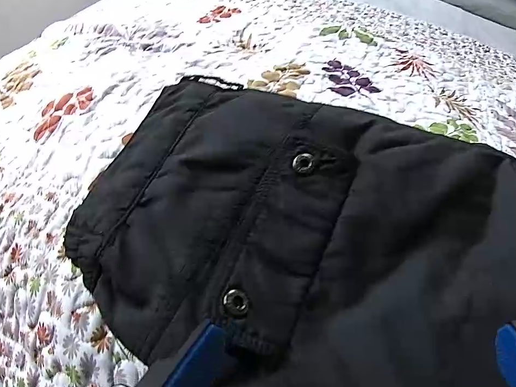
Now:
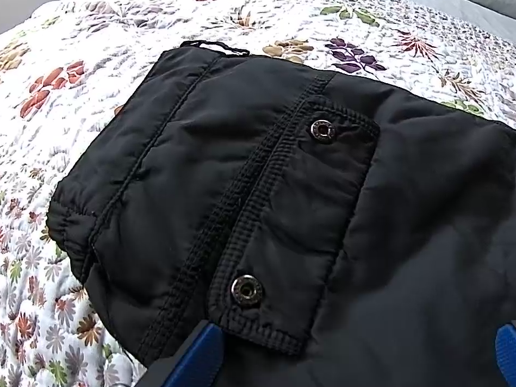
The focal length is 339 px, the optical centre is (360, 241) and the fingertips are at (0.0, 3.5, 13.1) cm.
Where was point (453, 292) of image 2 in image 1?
[417, 313]
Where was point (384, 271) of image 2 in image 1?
[357, 291]
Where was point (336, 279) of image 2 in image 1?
[313, 298]
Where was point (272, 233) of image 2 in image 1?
[257, 255]
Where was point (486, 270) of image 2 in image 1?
[452, 293]
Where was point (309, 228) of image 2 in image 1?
[289, 252]
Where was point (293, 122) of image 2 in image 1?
[277, 156]
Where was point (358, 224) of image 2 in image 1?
[334, 249]
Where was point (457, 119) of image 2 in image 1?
[434, 147]
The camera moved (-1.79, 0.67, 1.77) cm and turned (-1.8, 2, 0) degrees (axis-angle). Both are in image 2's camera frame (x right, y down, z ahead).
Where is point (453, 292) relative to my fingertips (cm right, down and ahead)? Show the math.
Same point in image 1: (417, 313)
Lens distortion: small
Without the rotation = (417, 313) rotated by (1.8, -2, 0) degrees = (405, 302)
Shift in x = 405 - 453 = -48 px
Pixels from centre = 405 - 360 = 45 px
Depth = (focal length * move right - pixels from centre * move ahead) / shift = (339 * (-1.79) - 45 * 1.77) / (-48) = (-606.81 - 79.65) / (-48) = -686.46 / (-48) = 14.3 cm
Right of the camera = (x - centre x) * depth / focal length = (453 - 360) * 14.3 / 339 = 3.9 cm
Down from the camera = (y - centre y) * depth / focal length = (292 - 241) * 14.3 / 339 = 2.2 cm
From the fingertips = (right, down, depth) - fingertips = (3.9, 2.2, 14.3) - (0.0, 3.5, 13.1) = (3.9, -1.3, 1.2) cm
Would closing now pinch that exact spot? maybe
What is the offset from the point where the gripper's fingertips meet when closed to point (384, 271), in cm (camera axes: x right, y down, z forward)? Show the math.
Same point in image 1: (357, 291)
Lens distortion: small
Without the rotation = (357, 291) rotated by (1.8, -2, 0) degrees = (345, 280)
Shift in x = 345 - 384 = -39 px
Pixels from centre = 345 - 360 = -15 px
Depth = (focal length * move right - pixels from centre * move ahead) / shift = (339 * (-1.79) - (-15) * 1.77) / (-39) = (-606.81 - (-26.55)) / (-39) = -580.26 / (-39) = 14.9 cm
Right of the camera = (x - centre x) * depth / focal length = (384 - 360) * 14.9 / 339 = 1.1 cm
Down from the camera = (y - centre y) * depth / focal length = (271 - 241) * 14.9 / 339 = 1.3 cm
From the fingertips = (right, down, depth) - fingertips = (1.1, 1.3, 14.9) - (0.0, 3.5, 13.1) = (1.1, -2.2, 1.8) cm
Would closing now pinch that exact spot? no
